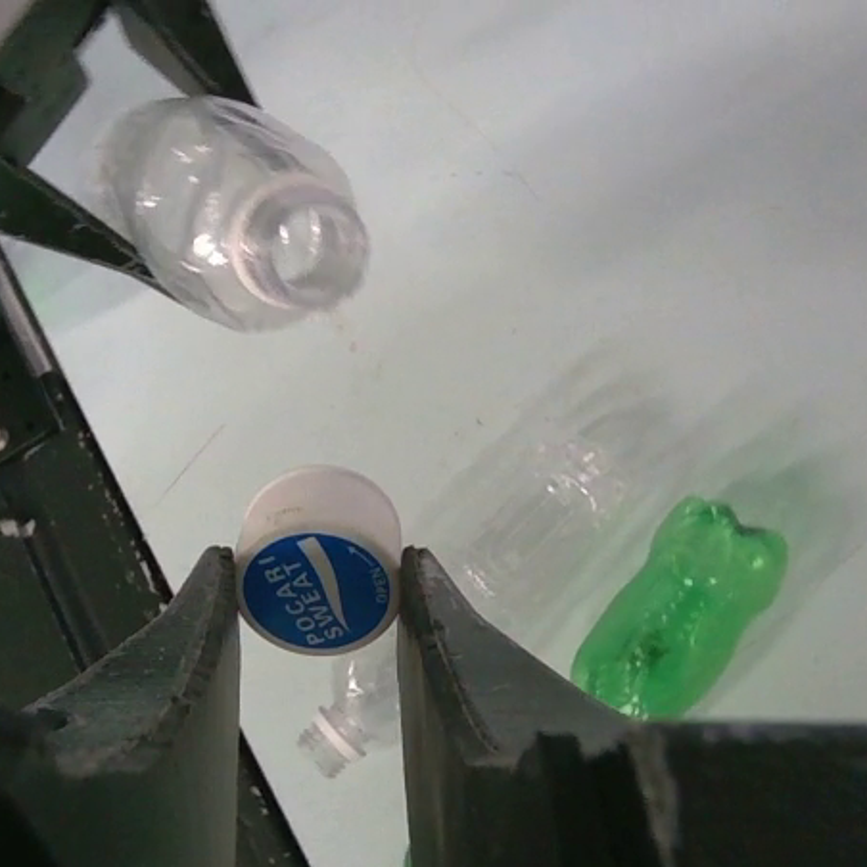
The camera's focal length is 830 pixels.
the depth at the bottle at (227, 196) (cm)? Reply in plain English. Seen from the camera, the bottle at (227, 196) lies at a depth of 23 centimeters.
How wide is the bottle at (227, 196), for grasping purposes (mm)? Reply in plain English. The bottle at (227, 196) measures 63 millimeters across.
